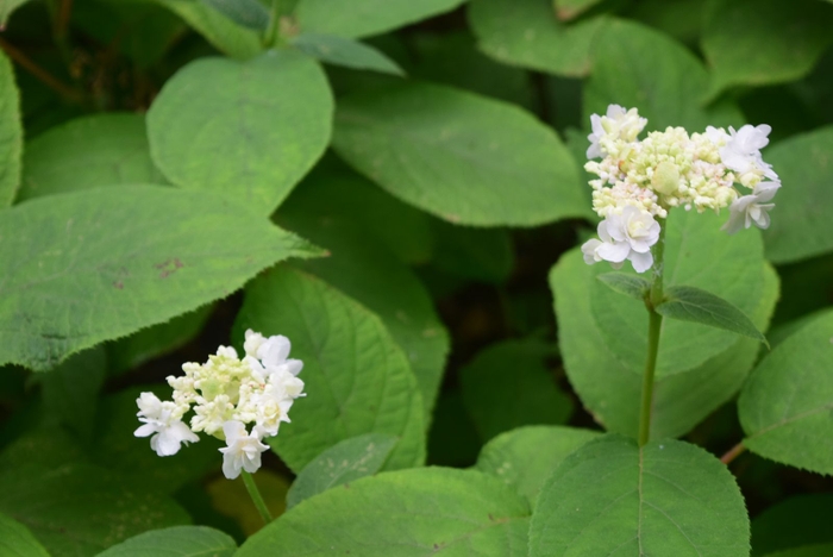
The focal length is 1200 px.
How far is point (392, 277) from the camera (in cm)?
73.4
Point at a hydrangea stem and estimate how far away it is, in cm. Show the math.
Pixel: (651, 337)
Opposite edges: (644, 444), (663, 220)
Apparent size = √((663 − 644)² + (444 − 220)²) = 225 px
Physical size ≈ 9.6 cm
Distance = focal length × physical size / apparent size = 1200 × 9.6 / 225 = 51.2 cm
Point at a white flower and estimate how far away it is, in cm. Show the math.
Pixel: (625, 239)
Opposite edges: (584, 255), (658, 226)
Apparent size = √((658 − 584)² + (255 − 226)²) = 79 px
Physical size ≈ 3.1 cm
Distance = focal length × physical size / apparent size = 1200 × 3.1 / 79 = 47.1 cm
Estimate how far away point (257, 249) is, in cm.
56.3
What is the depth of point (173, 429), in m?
0.485
